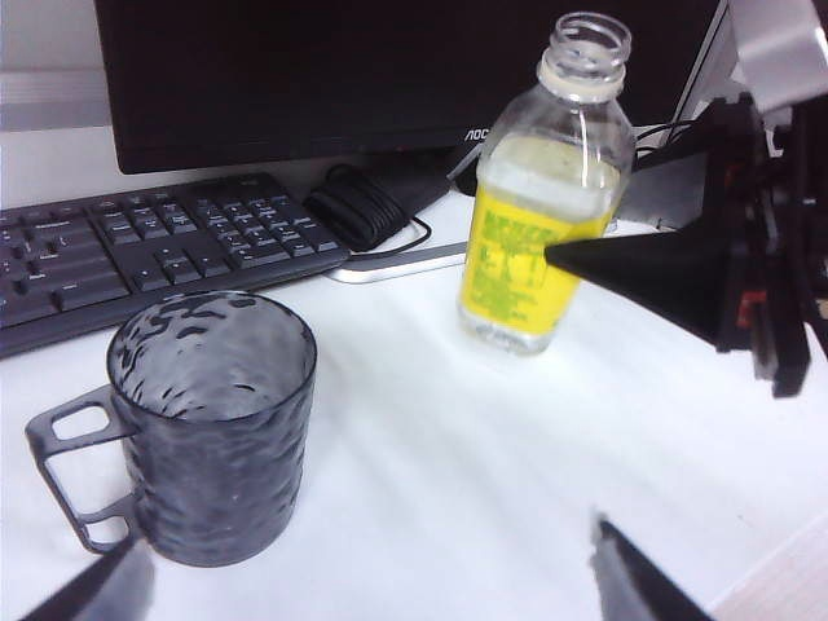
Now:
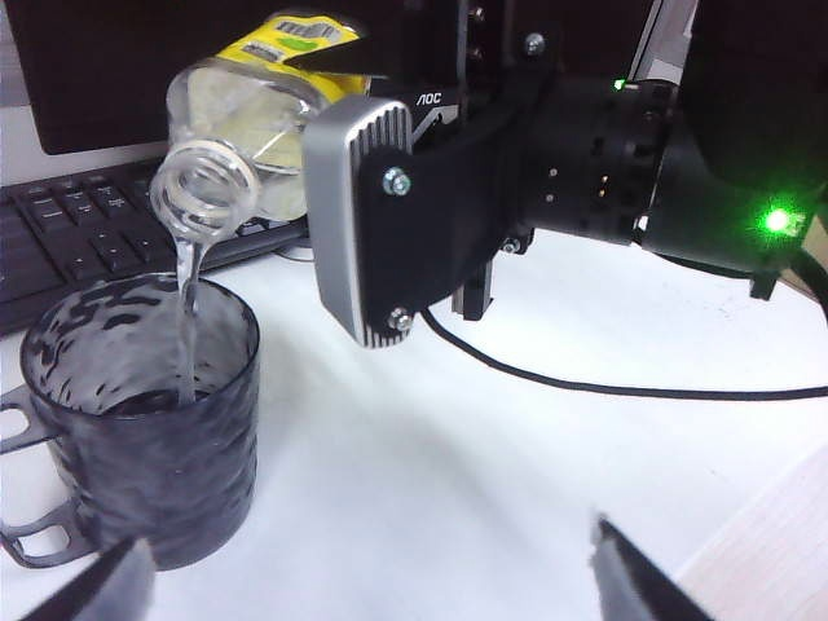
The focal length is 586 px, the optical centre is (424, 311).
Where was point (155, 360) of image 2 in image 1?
[218, 370]
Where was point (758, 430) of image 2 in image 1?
[789, 475]
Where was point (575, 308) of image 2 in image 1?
[609, 343]
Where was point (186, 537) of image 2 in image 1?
[235, 537]
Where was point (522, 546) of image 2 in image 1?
[548, 572]
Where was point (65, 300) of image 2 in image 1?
[146, 311]
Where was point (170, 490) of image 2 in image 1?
[226, 492]
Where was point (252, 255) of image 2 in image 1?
[303, 275]
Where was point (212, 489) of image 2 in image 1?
[263, 494]
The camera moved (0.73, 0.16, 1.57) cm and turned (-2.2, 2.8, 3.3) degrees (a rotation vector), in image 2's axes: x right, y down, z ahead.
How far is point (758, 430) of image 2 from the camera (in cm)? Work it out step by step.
In image 1: (789, 475)
Lens distortion: small
Corrected for the turn = (789, 475) rotated by (2.2, -2.8, -3.3) degrees = (755, 427)
Shift in x = 755 - 758 = -3 px, too small to triangulate
Estimated depth ≈ 36.4 cm
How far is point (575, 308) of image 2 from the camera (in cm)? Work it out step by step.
In image 1: (609, 343)
Lens distortion: small
Corrected for the turn = (609, 343) rotated by (2.2, -2.8, -3.3) degrees = (579, 310)
Shift in x = 579 - 575 = 4 px, too small to triangulate
Estimated depth ≈ 43.0 cm
